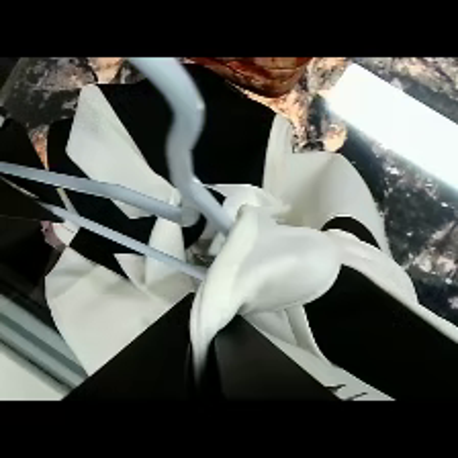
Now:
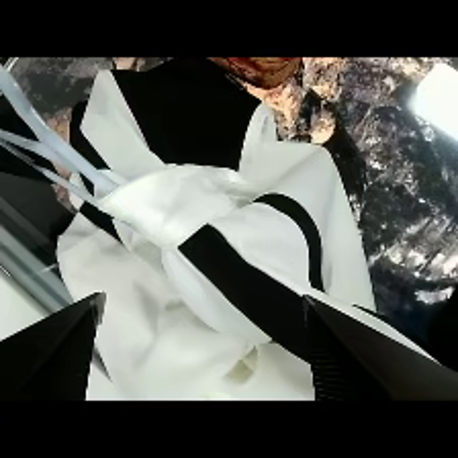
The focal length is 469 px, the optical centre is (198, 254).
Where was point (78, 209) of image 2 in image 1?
[67, 244]
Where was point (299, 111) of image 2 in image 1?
[307, 117]
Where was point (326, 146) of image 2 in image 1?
[341, 152]
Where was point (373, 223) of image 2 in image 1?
[398, 232]
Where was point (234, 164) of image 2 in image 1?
[256, 180]
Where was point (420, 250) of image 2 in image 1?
[448, 256]
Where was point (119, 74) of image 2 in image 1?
[107, 88]
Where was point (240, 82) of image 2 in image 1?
[240, 90]
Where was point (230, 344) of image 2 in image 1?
hidden
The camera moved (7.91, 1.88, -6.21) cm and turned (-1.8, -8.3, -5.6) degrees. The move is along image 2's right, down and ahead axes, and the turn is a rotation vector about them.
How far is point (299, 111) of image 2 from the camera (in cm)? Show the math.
Match in image 1: (307, 117)
Lens distortion: small
Without the rotation = (307, 117) rotated by (1.8, 8.3, 5.6) degrees = (398, 109)
Disparity in x = 398 − 299 = 99 px
Pixels from centre = 398 − 198 = 200 px
Depth = (focal length × move right − pixels from centre × move ahead) / disparity = (469 × 7.91 − 200 × (-6.21)) / 99 = (3709.79 − (-1242)) / 99 = 4951.79 / 99 = 50.0 cm
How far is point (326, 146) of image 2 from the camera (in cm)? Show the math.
Match in image 1: (341, 152)
Lens distortion: small
Without the rotation = (341, 152) rotated by (1.8, 8.3, 5.6) degrees = (431, 149)
Disparity in x = 431 − 326 = 105 px
Pixels from centre = 431 − 198 = 233 px
Depth = (focal length × move right − pixels from centre × move ahead) / disparity = (469 × 7.91 − 233 × (-6.21)) / 105 = (3709.79 − (-1446.93)) / 105 = 5156.72 / 105 = 49.1 cm
